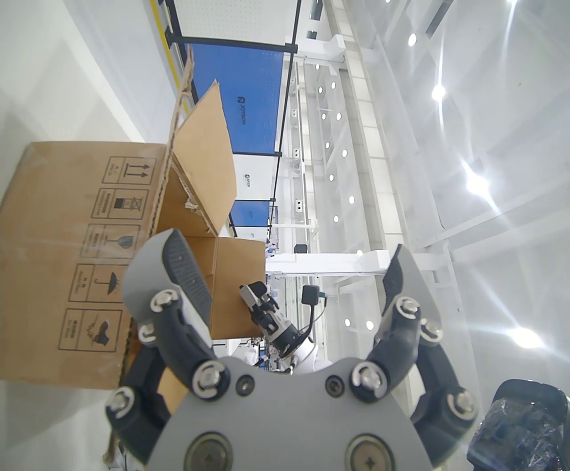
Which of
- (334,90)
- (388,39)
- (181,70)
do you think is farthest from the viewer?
(334,90)

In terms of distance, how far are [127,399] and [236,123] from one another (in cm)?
297.9

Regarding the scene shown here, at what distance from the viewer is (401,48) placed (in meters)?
4.563

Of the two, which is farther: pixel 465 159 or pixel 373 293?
pixel 373 293

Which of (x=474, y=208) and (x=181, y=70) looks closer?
(x=181, y=70)

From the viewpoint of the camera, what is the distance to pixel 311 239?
6.857 m

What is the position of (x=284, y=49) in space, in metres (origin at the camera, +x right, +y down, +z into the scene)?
(-0.061, -1.677, 1.852)

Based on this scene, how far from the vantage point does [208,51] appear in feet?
6.080

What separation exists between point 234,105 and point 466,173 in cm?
392.1

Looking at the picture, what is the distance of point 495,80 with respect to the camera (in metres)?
2.891

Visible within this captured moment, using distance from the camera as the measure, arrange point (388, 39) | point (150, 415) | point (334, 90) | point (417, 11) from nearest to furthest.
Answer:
point (150, 415) < point (417, 11) < point (388, 39) < point (334, 90)

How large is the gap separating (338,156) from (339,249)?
283.5 cm

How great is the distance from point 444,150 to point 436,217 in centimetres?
128.3

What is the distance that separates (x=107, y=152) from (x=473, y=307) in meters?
5.048

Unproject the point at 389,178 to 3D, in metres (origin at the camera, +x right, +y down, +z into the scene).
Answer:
(2.374, -1.362, 5.068)

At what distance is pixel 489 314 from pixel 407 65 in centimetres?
527.5

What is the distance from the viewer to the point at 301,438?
5.0 centimetres

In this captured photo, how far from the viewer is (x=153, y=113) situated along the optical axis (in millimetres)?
1630

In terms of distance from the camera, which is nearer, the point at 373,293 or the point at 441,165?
the point at 441,165

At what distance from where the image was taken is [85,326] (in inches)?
5.76

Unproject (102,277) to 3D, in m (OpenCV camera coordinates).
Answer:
(-0.147, 0.032, 0.159)

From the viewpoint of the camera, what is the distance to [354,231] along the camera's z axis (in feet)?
18.498

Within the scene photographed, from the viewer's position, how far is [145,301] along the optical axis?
0.264 feet
